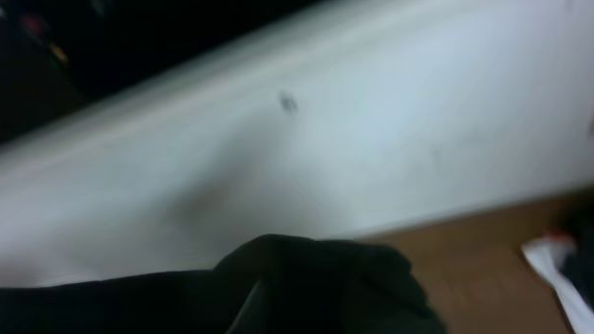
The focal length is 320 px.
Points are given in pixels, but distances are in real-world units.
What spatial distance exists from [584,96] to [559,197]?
0.199 meters

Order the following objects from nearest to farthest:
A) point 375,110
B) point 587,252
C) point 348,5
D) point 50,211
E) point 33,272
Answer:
point 348,5 < point 375,110 < point 587,252 < point 50,211 < point 33,272

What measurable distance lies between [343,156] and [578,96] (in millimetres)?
286

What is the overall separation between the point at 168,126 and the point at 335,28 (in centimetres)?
22.9

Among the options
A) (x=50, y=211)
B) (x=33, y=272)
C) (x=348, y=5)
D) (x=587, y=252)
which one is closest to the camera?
(x=348, y=5)

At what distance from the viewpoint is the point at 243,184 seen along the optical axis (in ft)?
1.573

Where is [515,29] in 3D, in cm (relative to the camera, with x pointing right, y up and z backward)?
(21.5, 13.5, -31.4)

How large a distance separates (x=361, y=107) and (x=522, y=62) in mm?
174

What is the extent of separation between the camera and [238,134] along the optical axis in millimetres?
404

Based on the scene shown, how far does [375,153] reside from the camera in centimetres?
44.2

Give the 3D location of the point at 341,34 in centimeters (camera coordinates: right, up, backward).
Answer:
(4.4, 13.1, -31.4)

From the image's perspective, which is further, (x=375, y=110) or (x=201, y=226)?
(x=201, y=226)

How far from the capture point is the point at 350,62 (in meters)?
0.335

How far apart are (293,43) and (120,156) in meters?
0.279

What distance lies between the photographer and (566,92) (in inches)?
14.80

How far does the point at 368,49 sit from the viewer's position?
32.3cm

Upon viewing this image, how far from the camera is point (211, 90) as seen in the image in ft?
1.162

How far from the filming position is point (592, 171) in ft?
1.604

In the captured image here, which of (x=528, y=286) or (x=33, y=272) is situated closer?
(x=528, y=286)

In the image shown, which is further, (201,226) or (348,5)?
(201,226)

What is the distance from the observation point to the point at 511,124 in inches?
16.19

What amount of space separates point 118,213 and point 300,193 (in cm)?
30.7

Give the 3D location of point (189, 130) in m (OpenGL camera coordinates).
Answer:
(-0.136, 0.046, -0.394)
